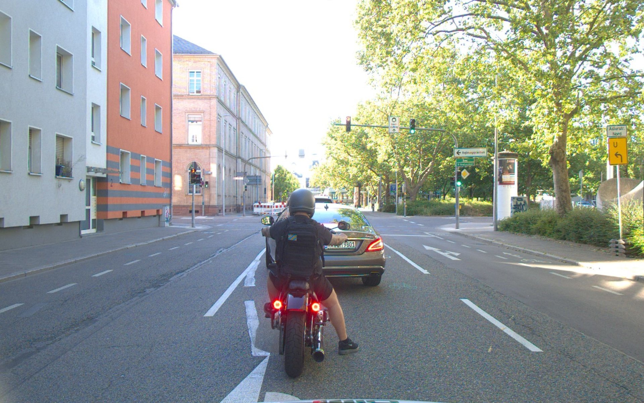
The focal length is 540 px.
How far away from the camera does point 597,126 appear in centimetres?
2123

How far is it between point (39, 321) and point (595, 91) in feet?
76.6

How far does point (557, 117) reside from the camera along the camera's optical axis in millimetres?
20167

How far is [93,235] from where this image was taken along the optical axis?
20508mm

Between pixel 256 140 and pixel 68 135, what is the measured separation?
5840cm

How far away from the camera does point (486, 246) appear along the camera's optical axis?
1938 cm

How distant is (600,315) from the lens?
7511 mm

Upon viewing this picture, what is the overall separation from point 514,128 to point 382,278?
47.1m

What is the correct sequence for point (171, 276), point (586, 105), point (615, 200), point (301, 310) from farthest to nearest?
1. point (586, 105)
2. point (615, 200)
3. point (171, 276)
4. point (301, 310)

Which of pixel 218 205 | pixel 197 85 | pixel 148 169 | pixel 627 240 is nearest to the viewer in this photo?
pixel 627 240

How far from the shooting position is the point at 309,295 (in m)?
4.69

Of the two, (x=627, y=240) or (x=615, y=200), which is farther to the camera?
(x=615, y=200)

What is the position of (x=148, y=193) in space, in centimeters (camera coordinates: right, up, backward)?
(-890, 20, -2698)

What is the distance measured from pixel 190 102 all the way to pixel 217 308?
140 ft

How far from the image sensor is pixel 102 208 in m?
21.9

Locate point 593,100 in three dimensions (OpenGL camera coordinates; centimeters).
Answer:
(1034, 362, -2102)

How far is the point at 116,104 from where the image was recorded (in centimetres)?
2267

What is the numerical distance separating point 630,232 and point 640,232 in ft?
1.88

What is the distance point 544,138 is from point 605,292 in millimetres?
13306

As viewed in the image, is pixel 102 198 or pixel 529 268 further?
pixel 102 198

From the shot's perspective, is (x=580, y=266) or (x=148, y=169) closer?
(x=580, y=266)

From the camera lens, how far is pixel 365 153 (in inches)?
2804

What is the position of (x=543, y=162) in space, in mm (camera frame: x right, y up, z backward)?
(10628, 1678, -26569)
